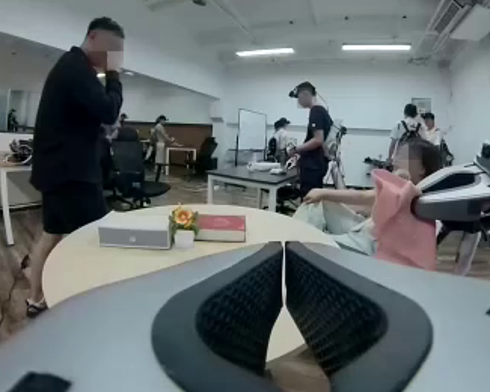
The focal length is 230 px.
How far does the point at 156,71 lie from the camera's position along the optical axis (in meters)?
3.924

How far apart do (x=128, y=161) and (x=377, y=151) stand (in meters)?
4.710

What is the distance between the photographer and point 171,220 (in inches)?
32.04

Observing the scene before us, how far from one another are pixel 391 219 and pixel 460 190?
90 mm

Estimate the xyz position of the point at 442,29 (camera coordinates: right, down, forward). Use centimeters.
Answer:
(289.9, -227.9, 196.4)

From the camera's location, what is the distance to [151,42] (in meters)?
3.590

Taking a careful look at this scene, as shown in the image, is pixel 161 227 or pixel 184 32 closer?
pixel 161 227

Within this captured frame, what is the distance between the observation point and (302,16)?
10.563ft

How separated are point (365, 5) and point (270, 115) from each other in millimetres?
3304

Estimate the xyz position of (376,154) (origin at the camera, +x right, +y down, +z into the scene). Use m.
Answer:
(2.875, -0.801, 4.456)

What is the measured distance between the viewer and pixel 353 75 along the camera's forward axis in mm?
4227

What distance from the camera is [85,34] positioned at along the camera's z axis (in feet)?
8.259

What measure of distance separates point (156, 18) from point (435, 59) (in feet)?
19.820

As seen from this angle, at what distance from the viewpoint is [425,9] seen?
2.156 meters

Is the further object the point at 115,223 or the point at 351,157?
the point at 351,157

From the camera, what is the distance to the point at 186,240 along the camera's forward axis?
824mm

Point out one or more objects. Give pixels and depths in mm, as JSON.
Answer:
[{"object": "pink cloth", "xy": [402, 220], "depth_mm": 229}]
